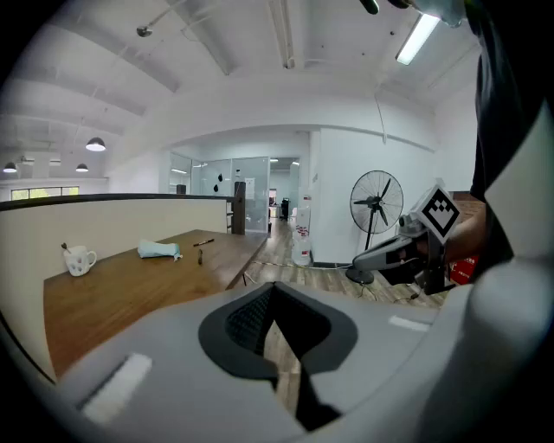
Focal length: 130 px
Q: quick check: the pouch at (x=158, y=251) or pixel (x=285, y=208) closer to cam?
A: The pouch at (x=158, y=251).
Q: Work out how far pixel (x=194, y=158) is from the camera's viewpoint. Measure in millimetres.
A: 3871 mm.
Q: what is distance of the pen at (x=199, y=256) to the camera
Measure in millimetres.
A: 505 mm.
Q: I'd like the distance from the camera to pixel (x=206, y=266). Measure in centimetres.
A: 44.8 cm.
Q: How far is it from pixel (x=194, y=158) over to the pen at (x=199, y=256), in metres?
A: 4.732 m.
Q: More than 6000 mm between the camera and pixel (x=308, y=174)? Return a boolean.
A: False
